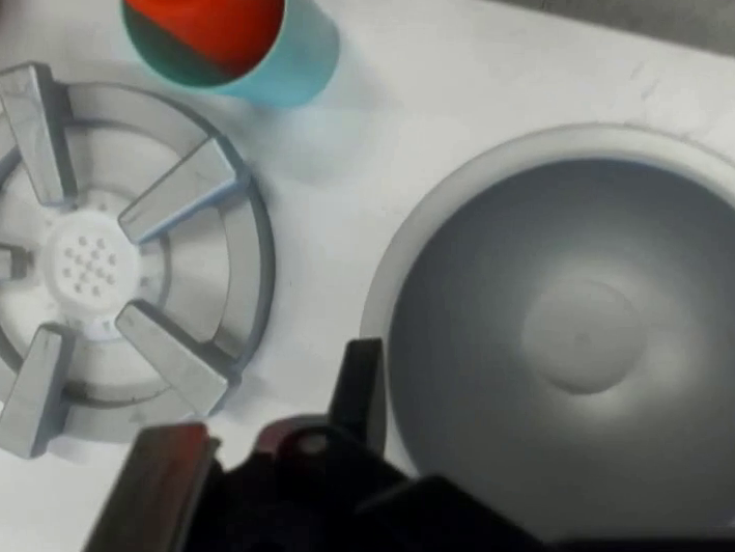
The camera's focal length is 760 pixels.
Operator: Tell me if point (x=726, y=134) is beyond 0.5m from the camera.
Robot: nope
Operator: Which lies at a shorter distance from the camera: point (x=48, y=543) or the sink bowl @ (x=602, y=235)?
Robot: the sink bowl @ (x=602, y=235)
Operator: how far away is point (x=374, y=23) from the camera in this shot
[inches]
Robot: roughly 11.3in
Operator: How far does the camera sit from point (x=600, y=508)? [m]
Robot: roughly 0.283m
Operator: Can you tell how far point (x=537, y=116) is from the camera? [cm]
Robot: roughly 27.5cm
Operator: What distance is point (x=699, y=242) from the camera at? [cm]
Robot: roughly 27.0cm
